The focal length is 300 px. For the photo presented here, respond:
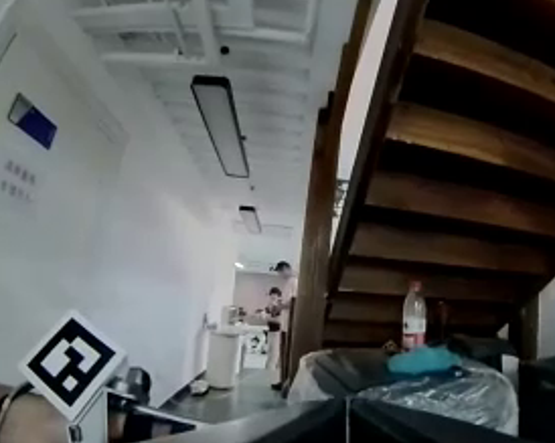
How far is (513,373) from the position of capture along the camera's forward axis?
1.076 m

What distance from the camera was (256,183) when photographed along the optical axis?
3.630 m

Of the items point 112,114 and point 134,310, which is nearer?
point 112,114

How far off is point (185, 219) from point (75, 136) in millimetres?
1735

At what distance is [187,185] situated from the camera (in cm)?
308.3

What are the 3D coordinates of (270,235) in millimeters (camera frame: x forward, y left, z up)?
(4166, 100, -187)

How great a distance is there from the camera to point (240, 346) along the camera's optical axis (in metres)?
4.240

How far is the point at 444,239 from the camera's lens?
1.263m

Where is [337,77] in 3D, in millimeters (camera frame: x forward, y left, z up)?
(1335, -251, 664)

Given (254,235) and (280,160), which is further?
(254,235)

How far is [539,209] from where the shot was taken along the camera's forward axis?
104.2 cm

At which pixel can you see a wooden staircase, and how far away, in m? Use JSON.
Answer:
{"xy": [553, 51], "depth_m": 0.663}

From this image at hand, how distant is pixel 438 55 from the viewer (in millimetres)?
712

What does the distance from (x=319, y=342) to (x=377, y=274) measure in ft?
1.490

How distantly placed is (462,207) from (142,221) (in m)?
2.086

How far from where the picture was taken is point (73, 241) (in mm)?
1511

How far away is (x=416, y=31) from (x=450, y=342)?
1.345 meters

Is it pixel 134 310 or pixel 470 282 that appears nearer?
pixel 470 282
